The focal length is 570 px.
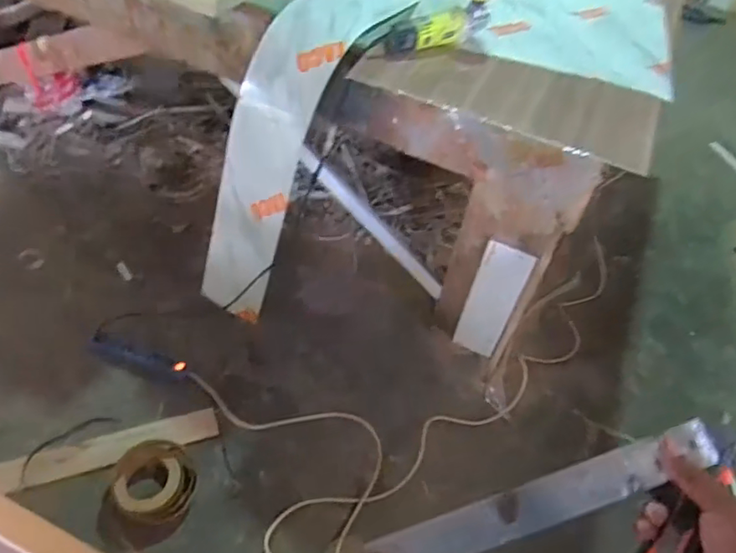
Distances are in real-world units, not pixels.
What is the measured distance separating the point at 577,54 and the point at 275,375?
1.164 meters

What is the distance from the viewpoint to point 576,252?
77.11 inches

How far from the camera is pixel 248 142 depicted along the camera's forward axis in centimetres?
142.8

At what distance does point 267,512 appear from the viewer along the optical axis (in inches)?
56.01

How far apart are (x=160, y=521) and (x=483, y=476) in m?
0.805

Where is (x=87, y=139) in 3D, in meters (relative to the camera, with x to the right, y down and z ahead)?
(-1.106, -0.538, 2.278)

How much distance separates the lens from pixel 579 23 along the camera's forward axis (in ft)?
4.748

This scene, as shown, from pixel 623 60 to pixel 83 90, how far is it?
2033mm

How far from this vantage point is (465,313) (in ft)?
5.504

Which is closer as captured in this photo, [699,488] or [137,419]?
[699,488]

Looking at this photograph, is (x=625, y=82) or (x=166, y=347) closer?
(x=625, y=82)

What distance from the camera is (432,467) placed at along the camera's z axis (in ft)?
4.753

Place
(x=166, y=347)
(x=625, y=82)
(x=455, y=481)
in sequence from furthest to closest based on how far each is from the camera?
(x=166, y=347) → (x=455, y=481) → (x=625, y=82)

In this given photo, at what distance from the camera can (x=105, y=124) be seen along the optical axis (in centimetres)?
231.7

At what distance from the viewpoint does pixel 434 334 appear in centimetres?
177.5

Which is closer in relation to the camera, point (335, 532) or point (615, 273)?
point (335, 532)

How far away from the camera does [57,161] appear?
224.8 centimetres

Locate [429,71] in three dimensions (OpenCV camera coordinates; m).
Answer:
(0.139, -0.464, 1.306)

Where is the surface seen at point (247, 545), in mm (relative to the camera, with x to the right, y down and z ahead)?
(-290, 648, 1355)

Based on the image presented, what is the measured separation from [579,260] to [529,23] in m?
0.853

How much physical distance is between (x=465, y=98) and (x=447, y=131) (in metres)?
0.100

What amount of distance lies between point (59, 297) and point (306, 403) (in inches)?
33.30

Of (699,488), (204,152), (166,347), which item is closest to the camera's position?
(699,488)
